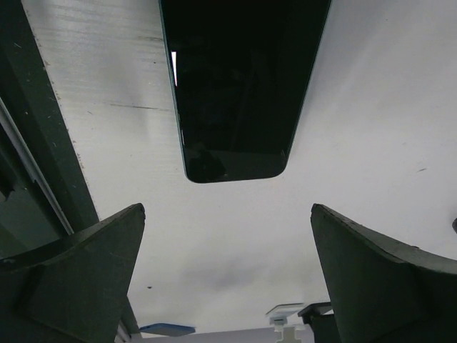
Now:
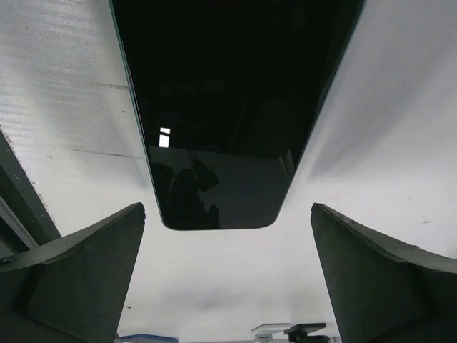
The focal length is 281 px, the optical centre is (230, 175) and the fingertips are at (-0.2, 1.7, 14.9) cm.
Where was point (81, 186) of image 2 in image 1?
[115, 144]
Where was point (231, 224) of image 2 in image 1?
[246, 174]
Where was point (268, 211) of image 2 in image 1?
[278, 155]
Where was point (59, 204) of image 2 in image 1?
[94, 165]
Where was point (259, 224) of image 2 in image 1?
[271, 173]
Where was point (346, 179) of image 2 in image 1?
[345, 126]
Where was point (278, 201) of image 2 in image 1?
[286, 146]
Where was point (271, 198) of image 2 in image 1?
[280, 140]
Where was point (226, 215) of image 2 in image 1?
[240, 165]
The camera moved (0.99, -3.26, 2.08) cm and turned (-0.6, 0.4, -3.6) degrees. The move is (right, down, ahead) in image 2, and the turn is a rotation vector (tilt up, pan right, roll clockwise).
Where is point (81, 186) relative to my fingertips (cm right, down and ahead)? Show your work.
In image 1: (115, 144)
Lens distortion: small
With the camera's turn undone = (115, 144) rotated by (0.6, -0.4, 3.6) degrees = (115, 134)
Shift in y = 134 - 186 = -52 px
Pixels from centre = 134 - 175 = -41 px
Depth = (focal length * move down - pixels from centre * move ahead) / shift = (281 * (-3.26) - (-41) * 2.08) / (-52) = (-916.06 - (-85.28)) / (-52) = -830.78 / (-52) = 16.0 cm
Right of the camera = (x - centre x) * depth / focal length = (81 - 230) * 16.0 / 281 = -8.5 cm
Down from the camera = (y - centre y) * depth / focal length = (186 - 175) * 16.0 / 281 = 0.6 cm
From the fingertips = (right, down, depth) - fingertips = (-8.5, 0.6, 16.0) - (-0.2, 1.7, 14.9) = (-8.3, -1.1, 1.1) cm
Would closing now pinch that exact spot? no
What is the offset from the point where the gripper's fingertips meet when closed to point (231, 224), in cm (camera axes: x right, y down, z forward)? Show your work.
In image 1: (246, 174)
Lens distortion: small
With the camera's turn undone = (246, 174) rotated by (0.6, -0.4, 3.6) degrees = (244, 172)
Shift in y = 172 - 224 = -52 px
Pixels from centre = 172 - 175 = -3 px
Depth = (focal length * move down - pixels from centre * move ahead) / shift = (281 * (-3.26) - (-3) * 2.08) / (-52) = (-916.06 - (-6.24)) / (-52) = -909.82 / (-52) = 17.5 cm
Right of the camera = (x - centre x) * depth / focal length = (231 - 230) * 17.5 / 281 = 0.1 cm
Down from the camera = (y - centre y) * depth / focal length = (224 - 175) * 17.5 / 281 = 3.1 cm
From the fingertips = (right, down, depth) - fingertips = (0.1, 3.1, 17.5) - (-0.2, 1.7, 14.9) = (0.3, 1.4, 2.6) cm
Would closing now pinch that exact spot? no
